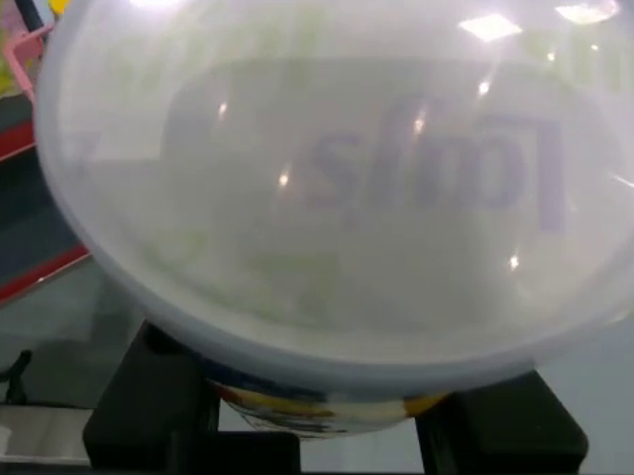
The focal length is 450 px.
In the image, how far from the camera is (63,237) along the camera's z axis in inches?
39.83

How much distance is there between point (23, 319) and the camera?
3.425 feet

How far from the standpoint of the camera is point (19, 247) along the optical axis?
99.0 cm

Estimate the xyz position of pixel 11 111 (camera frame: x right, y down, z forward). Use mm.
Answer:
(-500, -207, 690)

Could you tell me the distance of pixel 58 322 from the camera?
41.87 inches

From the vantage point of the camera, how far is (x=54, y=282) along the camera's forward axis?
1.084 m

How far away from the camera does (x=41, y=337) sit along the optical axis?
104.5 cm

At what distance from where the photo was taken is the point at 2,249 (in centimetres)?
97.9

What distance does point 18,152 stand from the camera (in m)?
0.710

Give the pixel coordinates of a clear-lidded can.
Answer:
(353,184)
